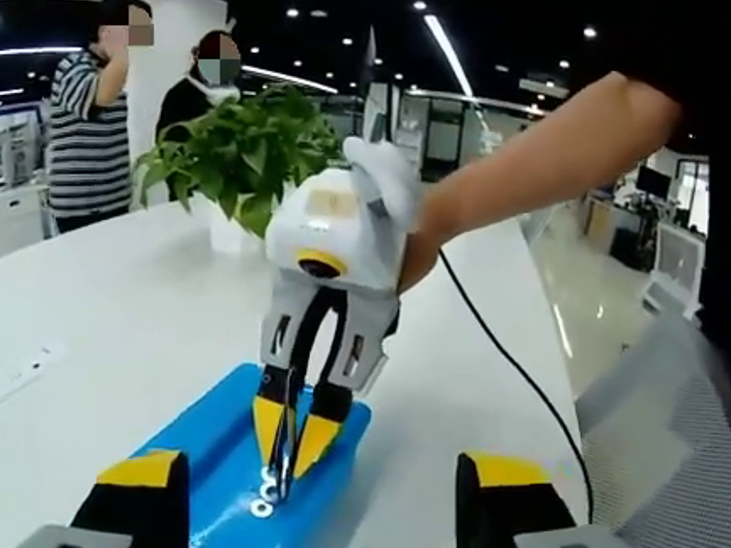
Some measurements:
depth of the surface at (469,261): 0.806 meters
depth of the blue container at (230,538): 0.181 meters
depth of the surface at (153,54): 2.379 meters
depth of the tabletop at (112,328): 0.390 meters
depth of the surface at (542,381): 0.400 meters
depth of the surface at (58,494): 0.161 meters
